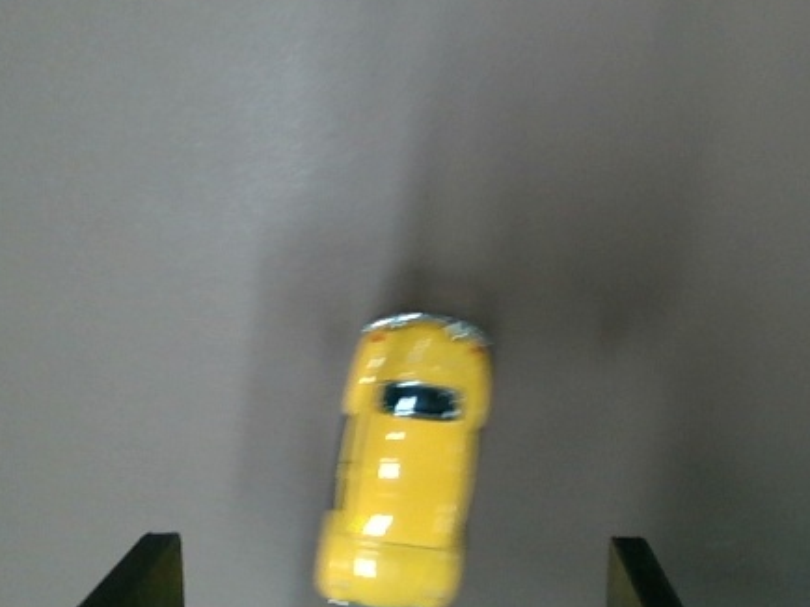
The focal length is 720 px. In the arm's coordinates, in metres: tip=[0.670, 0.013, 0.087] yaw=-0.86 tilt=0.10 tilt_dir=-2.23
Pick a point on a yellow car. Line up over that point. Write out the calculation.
Yellow car: at (419, 386)
Where the gripper would land: (404, 460)
Offset right in the picture ≈ 0.005 m
Offset up in the picture ≈ 0.022 m
Picture right, in the arm's axes = (cos(yaw), sin(yaw)) = (cos(-0.86), sin(-0.86)) = (0.652, -0.758)
Picture up, in the arm's axes = (-sin(yaw), cos(yaw)) = (0.758, 0.652)
Move = offset right × picture right + offset up × picture up = 0.005 × (0.652, -0.758) + 0.022 × (0.758, 0.652) = (0.020, 0.011) m
Target = tip + move = (0.670, 0.013) + (0.020, 0.011) = (0.690, 0.024) m
Distance to move = √(0.020² + 0.011²) = 0.023 m
Lined up to begin with (within 0.02 m)? 0.023 ≥ 0.02, so no
